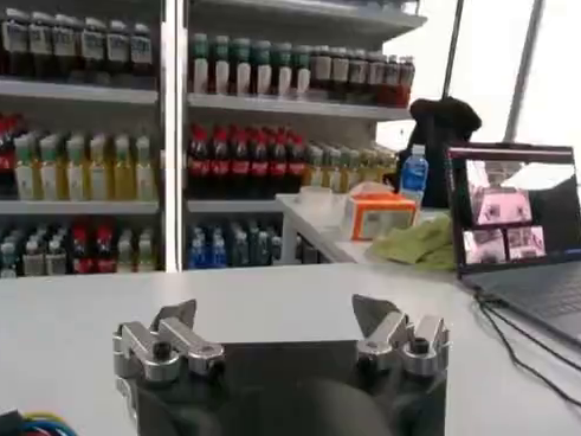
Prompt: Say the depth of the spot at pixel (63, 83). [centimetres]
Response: 118.6

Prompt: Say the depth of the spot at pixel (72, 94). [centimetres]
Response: 115.9

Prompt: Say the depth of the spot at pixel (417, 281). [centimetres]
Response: 68.3

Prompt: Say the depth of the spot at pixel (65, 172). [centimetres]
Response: 121.9

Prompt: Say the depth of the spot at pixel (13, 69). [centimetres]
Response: 113.6

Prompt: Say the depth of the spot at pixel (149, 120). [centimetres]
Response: 158.1

